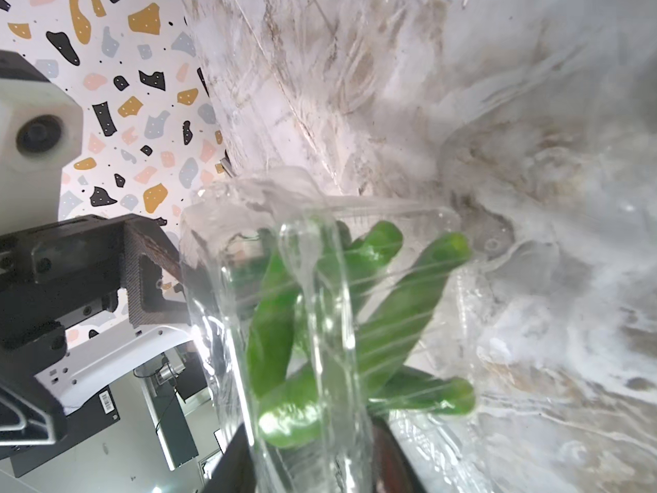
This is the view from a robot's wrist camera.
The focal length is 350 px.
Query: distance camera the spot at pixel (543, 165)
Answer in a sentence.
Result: The spot at pixel (543, 165) is at a depth of 12.3cm.
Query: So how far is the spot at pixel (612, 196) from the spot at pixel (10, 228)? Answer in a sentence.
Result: The distance from the spot at pixel (612, 196) to the spot at pixel (10, 228) is 25.0cm.
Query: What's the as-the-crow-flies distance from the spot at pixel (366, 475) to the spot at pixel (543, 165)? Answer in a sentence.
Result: From the spot at pixel (366, 475) to the spot at pixel (543, 165) it is 10.8cm.
